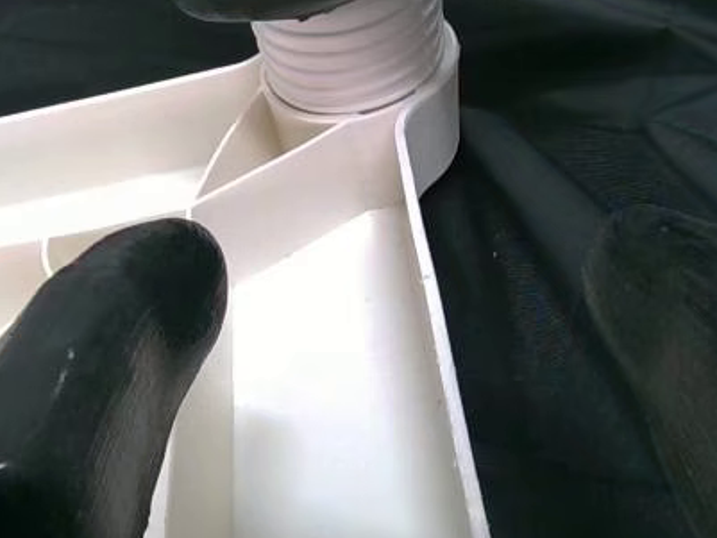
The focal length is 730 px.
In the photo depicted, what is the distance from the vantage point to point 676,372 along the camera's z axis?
80 mm

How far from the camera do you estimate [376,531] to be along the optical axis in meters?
0.14

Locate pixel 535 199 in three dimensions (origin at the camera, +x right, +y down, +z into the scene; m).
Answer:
(0.046, -0.018, 0.187)

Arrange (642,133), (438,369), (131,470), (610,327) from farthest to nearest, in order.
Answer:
(642,133) > (438,369) > (610,327) > (131,470)

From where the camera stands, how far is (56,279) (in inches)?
3.00

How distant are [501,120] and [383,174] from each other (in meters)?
0.05

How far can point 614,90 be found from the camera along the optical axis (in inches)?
8.07

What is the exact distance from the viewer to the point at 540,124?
0.664ft

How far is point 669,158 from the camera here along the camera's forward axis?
0.19 m

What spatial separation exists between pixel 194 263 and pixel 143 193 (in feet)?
0.40

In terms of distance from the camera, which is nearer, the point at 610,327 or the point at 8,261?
the point at 610,327

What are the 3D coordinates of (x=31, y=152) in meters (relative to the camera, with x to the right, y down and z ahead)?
(-0.092, -0.033, 0.199)

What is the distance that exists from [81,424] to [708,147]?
17.6cm

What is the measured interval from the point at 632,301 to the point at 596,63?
0.14 m

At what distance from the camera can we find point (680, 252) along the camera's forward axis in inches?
3.18

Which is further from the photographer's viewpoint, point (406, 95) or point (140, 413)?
point (406, 95)

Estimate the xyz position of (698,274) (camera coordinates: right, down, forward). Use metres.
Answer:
(0.035, 0.000, 0.076)

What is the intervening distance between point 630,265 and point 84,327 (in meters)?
0.06

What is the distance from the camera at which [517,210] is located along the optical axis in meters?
0.19

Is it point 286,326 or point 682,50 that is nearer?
point 286,326

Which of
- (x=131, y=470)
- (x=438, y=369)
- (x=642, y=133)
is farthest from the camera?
(x=642, y=133)

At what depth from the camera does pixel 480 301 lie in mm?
173

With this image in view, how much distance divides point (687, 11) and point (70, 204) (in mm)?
196
